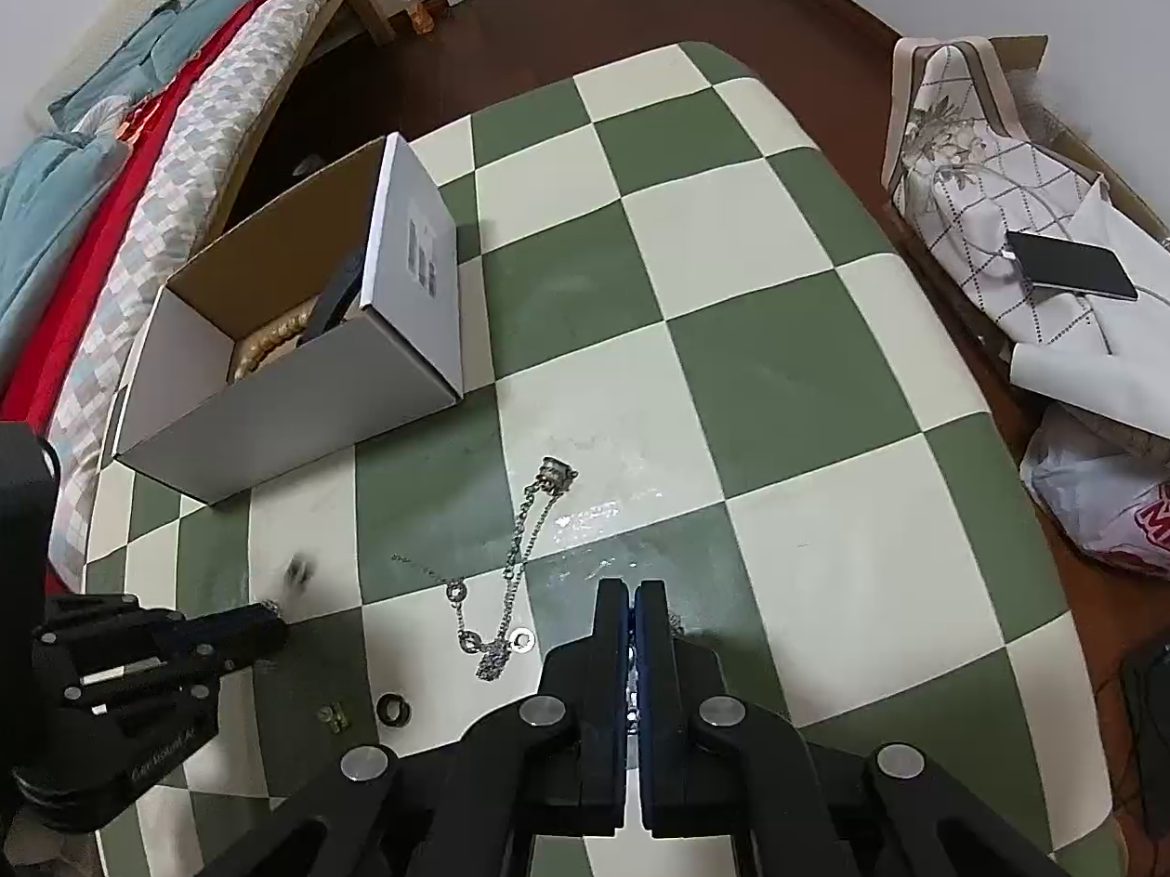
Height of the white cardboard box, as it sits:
7.3 centimeters
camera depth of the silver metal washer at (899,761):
6.4 centimeters
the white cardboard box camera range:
21.9 centimeters
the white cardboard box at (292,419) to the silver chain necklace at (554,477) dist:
12.1 centimeters
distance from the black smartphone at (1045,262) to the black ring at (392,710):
64.1 centimeters
